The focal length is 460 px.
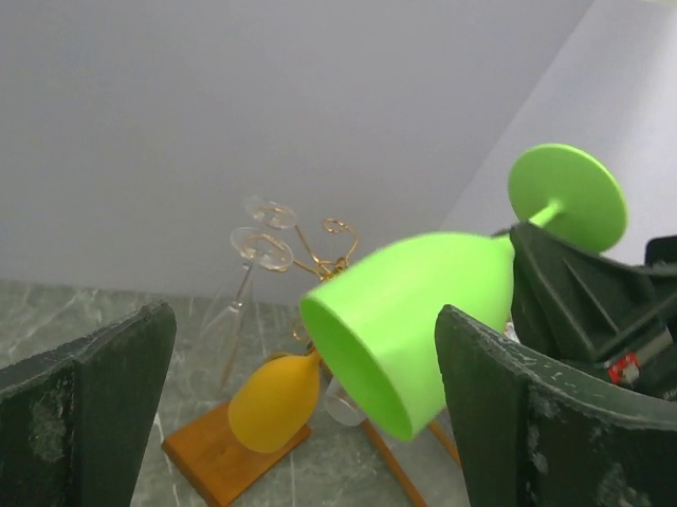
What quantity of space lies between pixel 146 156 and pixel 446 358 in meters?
0.681

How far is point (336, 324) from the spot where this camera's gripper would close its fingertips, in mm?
80

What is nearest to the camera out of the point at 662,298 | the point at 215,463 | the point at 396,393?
the point at 396,393

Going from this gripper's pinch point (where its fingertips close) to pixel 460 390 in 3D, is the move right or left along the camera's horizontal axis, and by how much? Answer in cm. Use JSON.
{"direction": "right", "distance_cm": 4.4}

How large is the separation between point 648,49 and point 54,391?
1.053 meters

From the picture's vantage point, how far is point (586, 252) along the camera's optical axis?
0.259 m

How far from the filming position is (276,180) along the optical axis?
83.6 centimetres

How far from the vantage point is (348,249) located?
1.038 m

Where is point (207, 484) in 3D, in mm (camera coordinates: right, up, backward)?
(-168, -297, -576)

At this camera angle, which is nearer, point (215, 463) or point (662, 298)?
point (662, 298)

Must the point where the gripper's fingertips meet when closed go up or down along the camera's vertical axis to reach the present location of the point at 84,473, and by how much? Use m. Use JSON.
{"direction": "down", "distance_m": 0.027}

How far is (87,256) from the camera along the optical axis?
754 millimetres

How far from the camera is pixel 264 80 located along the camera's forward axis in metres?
0.714

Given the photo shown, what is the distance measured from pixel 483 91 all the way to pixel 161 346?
0.940 metres

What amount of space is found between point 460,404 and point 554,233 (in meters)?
0.192

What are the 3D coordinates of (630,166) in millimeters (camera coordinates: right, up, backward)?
(525, 157, -833)

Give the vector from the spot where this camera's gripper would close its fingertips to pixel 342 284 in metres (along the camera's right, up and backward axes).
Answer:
(0.013, 0.004, -0.058)

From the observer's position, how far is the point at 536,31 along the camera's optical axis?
897 mm

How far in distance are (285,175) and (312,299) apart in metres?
0.661

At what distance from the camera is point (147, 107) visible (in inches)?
25.91

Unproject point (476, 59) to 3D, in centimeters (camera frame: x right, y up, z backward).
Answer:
(26.1, 36.8, -87.3)

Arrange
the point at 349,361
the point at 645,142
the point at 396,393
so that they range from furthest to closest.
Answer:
the point at 645,142 → the point at 349,361 → the point at 396,393

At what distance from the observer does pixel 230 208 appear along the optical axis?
0.830m

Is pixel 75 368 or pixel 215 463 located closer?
pixel 75 368

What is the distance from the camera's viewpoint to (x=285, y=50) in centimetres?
69.8

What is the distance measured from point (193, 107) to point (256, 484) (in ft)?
1.843

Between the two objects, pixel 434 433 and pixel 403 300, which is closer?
pixel 403 300
